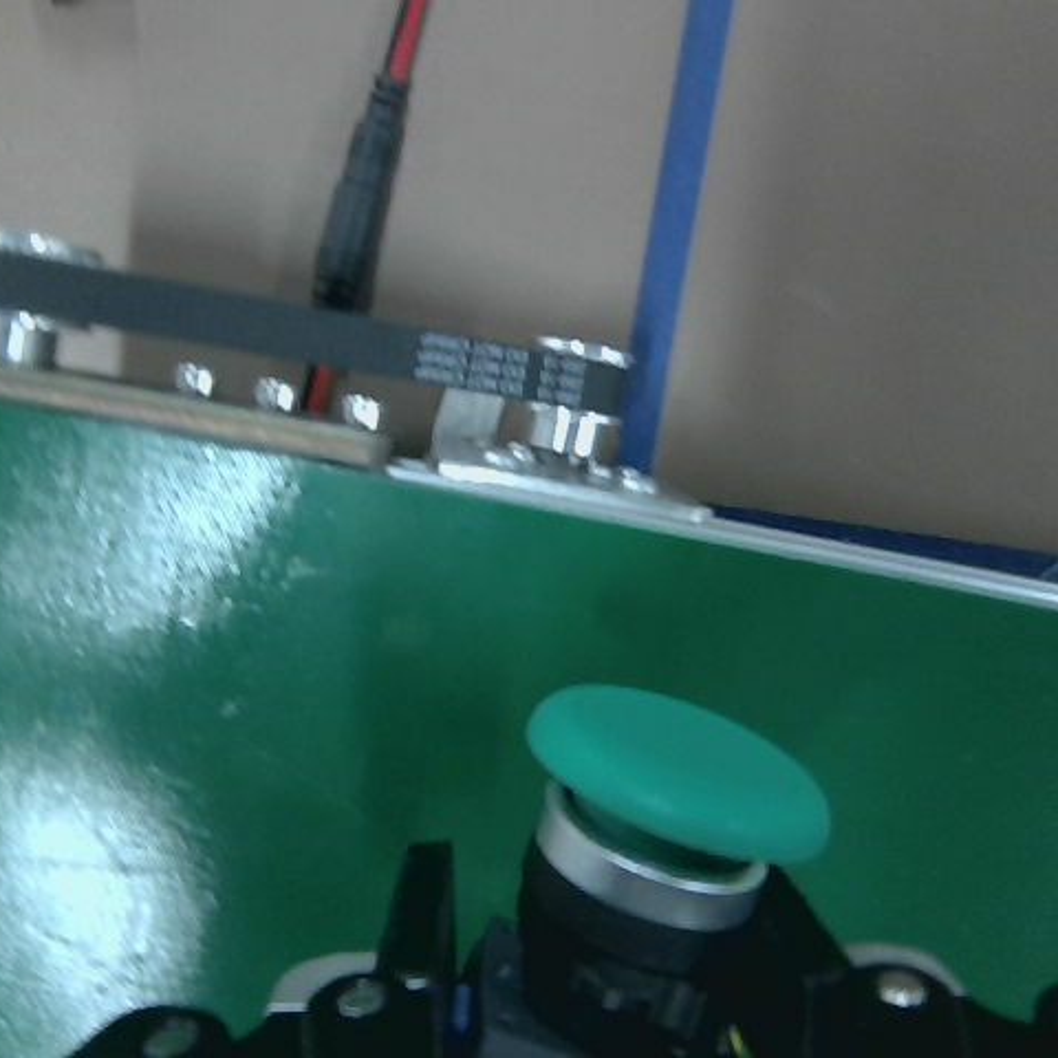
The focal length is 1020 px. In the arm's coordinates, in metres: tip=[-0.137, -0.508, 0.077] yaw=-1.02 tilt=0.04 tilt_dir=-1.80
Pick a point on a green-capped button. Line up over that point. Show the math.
Green-capped button: at (651, 759)
Going straight down, the gripper lands at: (581, 899)
Offset right in the image ≈ 0.007 m
Offset up in the image ≈ 0.032 m
Image right, in the arm's axes = (cos(yaw), sin(yaw)) = (cos(-1.02), sin(-1.02)) = (0.523, -0.852)
Image up, in the arm's axes = (-sin(yaw), cos(yaw)) = (0.852, 0.523)
Move = offset right × image right + offset up × image up = 0.007 × (0.523, -0.852) + 0.032 × (0.852, 0.523) = (0.031, 0.011) m
Goal = tip + move = (-0.137, -0.508) + (0.031, 0.011) = (-0.106, -0.497) m
Distance to move = √(0.031² + 0.011²) = 0.033 m
Already lined up (within 0.02 m)? 0.033 ≥ 0.02, so no
